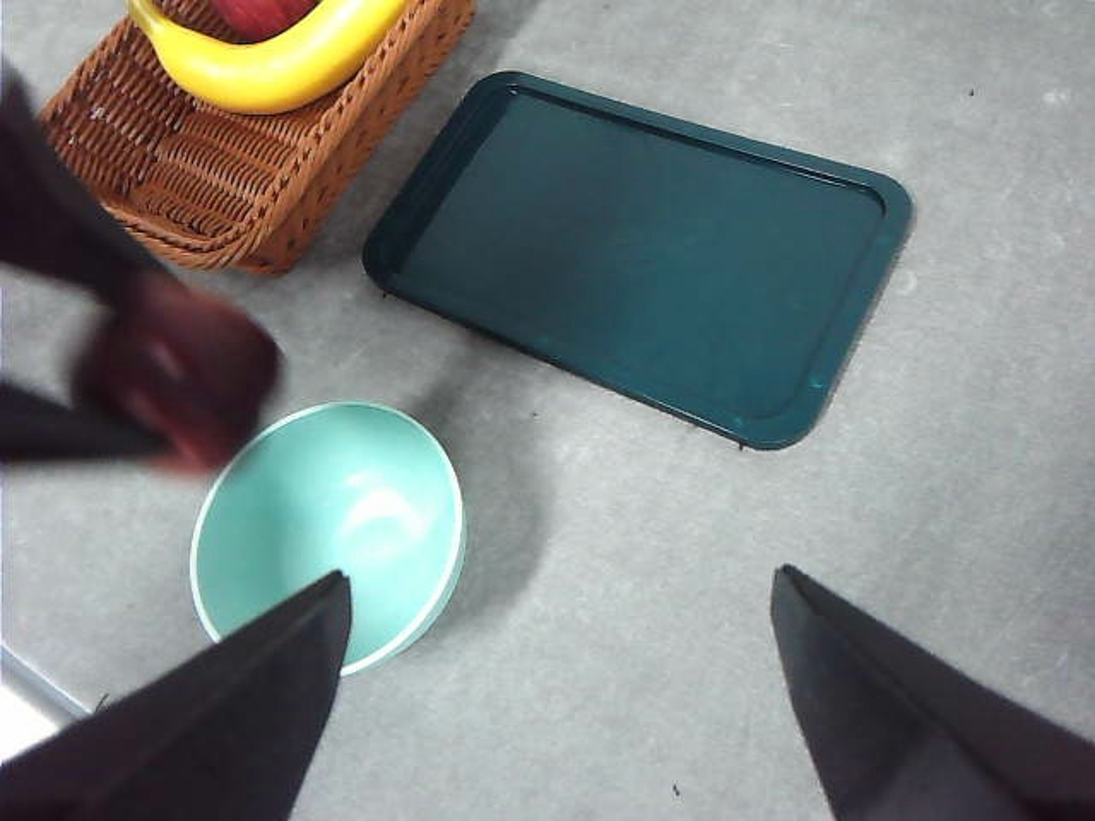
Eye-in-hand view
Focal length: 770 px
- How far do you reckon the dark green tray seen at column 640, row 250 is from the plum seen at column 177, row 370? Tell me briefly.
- Straight line: 25.9 centimetres.
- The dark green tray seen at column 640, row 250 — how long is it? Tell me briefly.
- About 27.1 centimetres.
